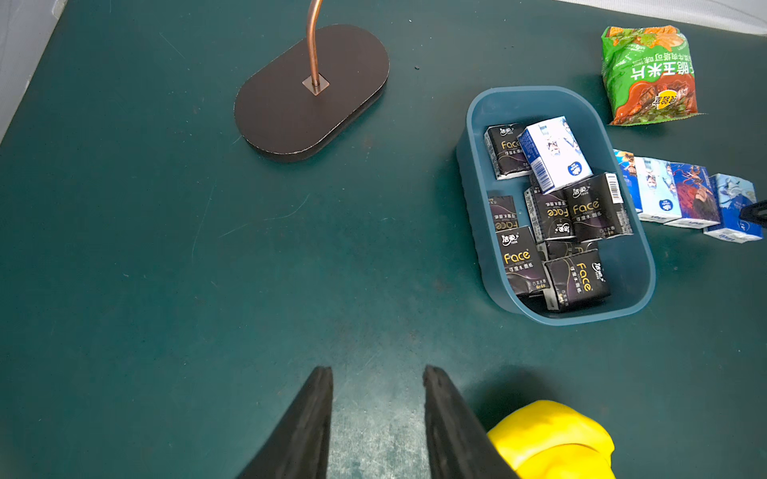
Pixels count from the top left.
[request] How far is the storage box at 492,256 in front of your fingers, counting only the direction they point?
[reply] Approx. 6.4 in
[request] What lateral correction lines the TCP up with the storage box at 492,256?
[reply] 4.4 in right
